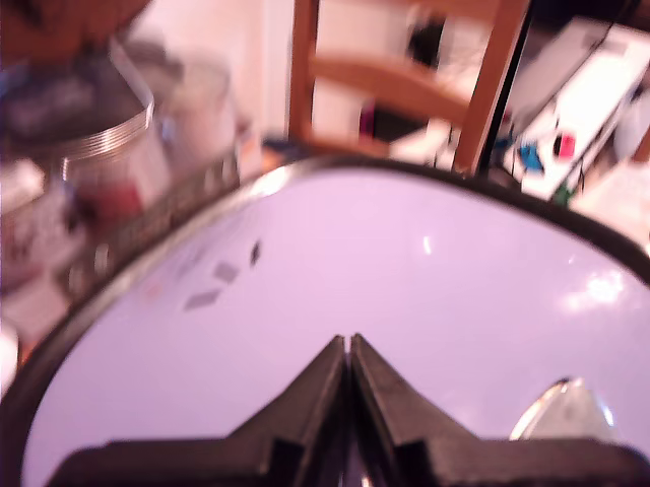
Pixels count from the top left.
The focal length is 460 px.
> I'd like the distance from the camera to point (x=436, y=424). [cm] Round it. Write numbers in words.
eight centimetres
> Work out how far point (x=306, y=437) is from the camera's viewpoint. [cm] Round it. Write numbers in words.
eight centimetres
> Determine whether point (x=488, y=451) or point (x=133, y=200) is closer to the camera.
point (x=488, y=451)
> What is the depth value of point (x=333, y=354) in cm? Round it. Write numbers in words.
twelve centimetres
